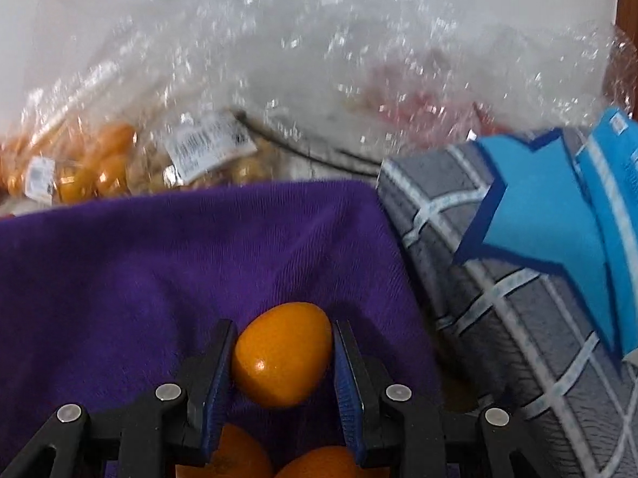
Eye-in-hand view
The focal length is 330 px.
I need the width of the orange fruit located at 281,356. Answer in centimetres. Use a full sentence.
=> The physical width of the orange fruit located at 281,356 comes out to 3.0 centimetres.
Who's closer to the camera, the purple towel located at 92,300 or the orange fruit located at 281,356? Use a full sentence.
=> In the depth comparison of the purple towel located at 92,300 and the orange fruit located at 281,356, the closer one is the orange fruit.
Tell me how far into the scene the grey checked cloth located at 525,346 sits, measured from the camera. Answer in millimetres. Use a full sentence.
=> In camera coordinates, the grey checked cloth located at 525,346 has a depth of 86 millimetres.
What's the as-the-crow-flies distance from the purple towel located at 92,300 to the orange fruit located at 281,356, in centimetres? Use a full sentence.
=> The Euclidean distance from the purple towel located at 92,300 to the orange fruit located at 281,356 measures 12.9 centimetres.
